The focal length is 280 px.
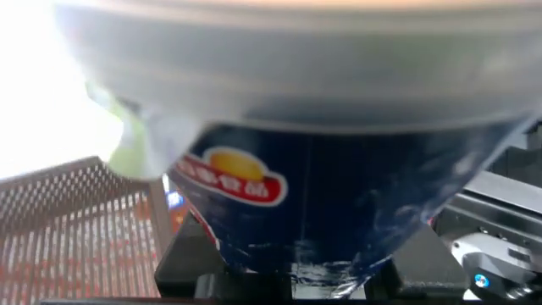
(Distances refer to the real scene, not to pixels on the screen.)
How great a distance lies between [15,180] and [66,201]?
68 mm

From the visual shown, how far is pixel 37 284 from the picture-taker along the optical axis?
14.69 inches

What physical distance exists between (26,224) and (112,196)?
0.386ft

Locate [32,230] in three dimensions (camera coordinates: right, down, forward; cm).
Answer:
(-34.8, 10.8, 40.3)

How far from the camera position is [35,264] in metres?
0.384

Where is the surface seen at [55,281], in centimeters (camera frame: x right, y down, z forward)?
(-29.5, 17.2, 37.7)

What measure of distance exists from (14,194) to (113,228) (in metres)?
0.131

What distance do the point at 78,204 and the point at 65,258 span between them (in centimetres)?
7.8

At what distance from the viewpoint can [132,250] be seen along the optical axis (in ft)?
1.325

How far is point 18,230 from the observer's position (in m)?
0.400

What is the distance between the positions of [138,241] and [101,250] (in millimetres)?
52

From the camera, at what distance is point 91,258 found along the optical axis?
0.394 meters

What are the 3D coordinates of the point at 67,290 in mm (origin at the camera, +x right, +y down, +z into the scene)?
(-275, 181, 373)

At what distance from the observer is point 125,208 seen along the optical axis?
1.415 feet

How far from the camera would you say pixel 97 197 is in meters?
0.431

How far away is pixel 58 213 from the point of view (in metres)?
0.416

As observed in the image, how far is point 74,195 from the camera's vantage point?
1.354ft

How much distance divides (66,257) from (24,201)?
9.8cm
